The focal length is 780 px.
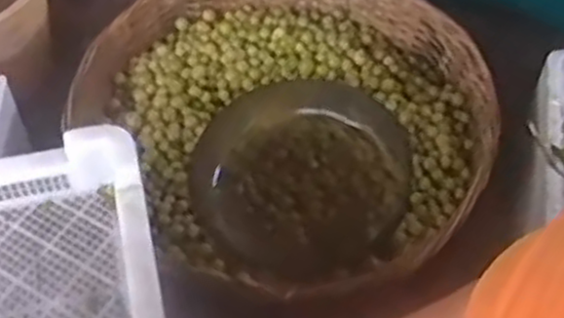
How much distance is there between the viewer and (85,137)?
693mm

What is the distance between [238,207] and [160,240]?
0.315 feet

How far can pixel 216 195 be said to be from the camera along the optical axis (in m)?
0.892

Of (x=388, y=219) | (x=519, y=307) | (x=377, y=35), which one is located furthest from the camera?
(x=377, y=35)

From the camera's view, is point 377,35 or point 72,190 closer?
point 72,190

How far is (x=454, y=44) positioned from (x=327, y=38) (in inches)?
6.51

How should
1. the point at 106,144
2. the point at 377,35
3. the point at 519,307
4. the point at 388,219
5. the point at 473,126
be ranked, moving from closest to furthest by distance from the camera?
the point at 519,307 < the point at 106,144 < the point at 388,219 < the point at 473,126 < the point at 377,35

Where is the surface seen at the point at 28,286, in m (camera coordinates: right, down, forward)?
(-0.216, 0.108, 0.664)

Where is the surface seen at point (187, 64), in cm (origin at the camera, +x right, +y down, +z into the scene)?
(-12.4, -12.4, 102.6)

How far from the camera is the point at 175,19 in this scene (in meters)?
1.087

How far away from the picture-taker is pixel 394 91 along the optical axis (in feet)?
3.158

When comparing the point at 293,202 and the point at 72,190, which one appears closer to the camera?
the point at 72,190

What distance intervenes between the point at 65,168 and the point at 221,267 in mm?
230

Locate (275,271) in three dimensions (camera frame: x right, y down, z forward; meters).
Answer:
(-0.007, 0.123, 0.854)

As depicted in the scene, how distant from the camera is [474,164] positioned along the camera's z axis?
92.9 cm

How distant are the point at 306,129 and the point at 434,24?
0.232 meters

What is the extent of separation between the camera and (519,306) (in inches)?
10.95

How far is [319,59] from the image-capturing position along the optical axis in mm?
1018

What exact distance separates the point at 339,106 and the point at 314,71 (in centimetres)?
10.5

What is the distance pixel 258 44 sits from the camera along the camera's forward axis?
1.044 m

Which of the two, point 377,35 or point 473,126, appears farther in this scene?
point 377,35

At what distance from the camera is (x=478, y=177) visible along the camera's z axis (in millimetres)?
881

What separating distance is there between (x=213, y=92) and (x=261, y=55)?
0.081m
